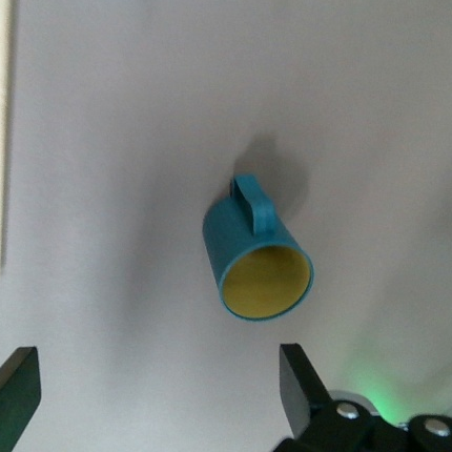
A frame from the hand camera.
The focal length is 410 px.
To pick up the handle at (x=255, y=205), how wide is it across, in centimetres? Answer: 2.3cm
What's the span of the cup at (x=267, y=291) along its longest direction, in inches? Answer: 4.5in
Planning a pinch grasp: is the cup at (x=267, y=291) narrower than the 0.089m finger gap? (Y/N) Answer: Y
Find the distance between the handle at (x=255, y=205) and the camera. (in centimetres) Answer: 31.8cm
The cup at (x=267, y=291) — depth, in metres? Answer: 0.360m
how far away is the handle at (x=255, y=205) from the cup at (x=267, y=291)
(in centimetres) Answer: 9.0cm
